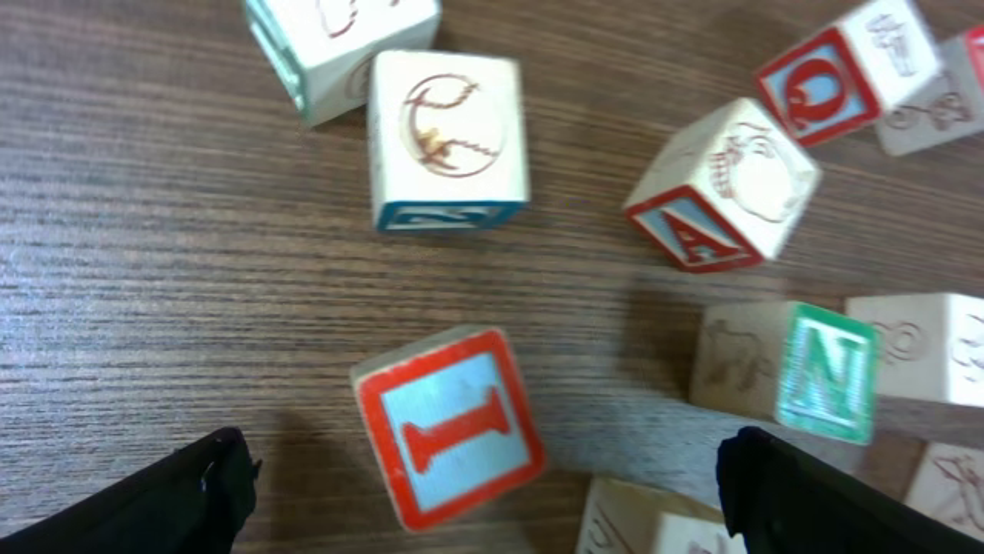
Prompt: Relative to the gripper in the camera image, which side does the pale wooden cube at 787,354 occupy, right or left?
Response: Right

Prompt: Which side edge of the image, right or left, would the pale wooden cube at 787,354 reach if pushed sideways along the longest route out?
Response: Left

